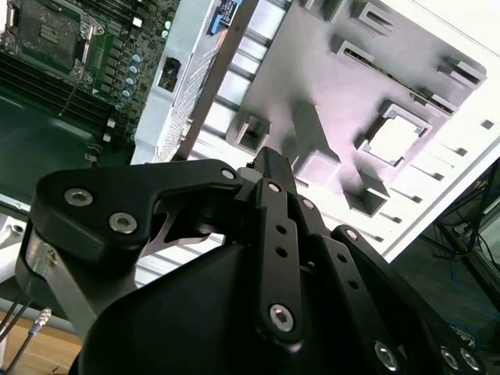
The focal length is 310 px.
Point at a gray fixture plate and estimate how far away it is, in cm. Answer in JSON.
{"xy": [301, 70], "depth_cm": 33.6}
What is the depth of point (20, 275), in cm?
8.5
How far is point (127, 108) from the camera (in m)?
0.355
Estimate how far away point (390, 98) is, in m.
0.344
